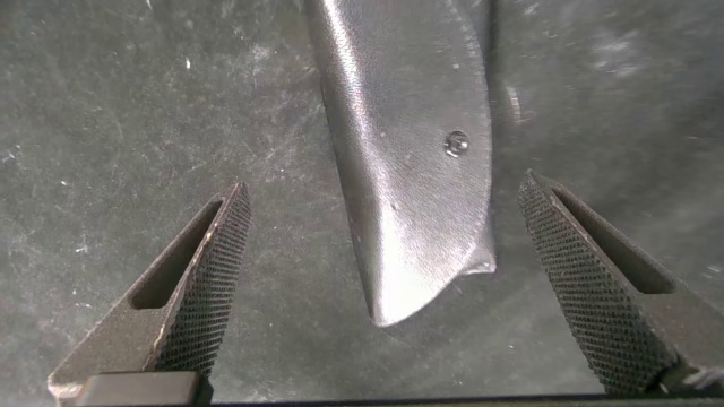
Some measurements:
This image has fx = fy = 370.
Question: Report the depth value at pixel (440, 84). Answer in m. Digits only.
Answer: 0.135

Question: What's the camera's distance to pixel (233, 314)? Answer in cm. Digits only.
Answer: 22.6

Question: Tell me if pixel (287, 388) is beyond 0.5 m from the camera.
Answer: no

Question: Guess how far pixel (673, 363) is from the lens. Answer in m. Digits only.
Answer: 0.062

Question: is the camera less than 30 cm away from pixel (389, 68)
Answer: yes

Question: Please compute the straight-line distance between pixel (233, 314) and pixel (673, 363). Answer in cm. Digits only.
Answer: 21.3

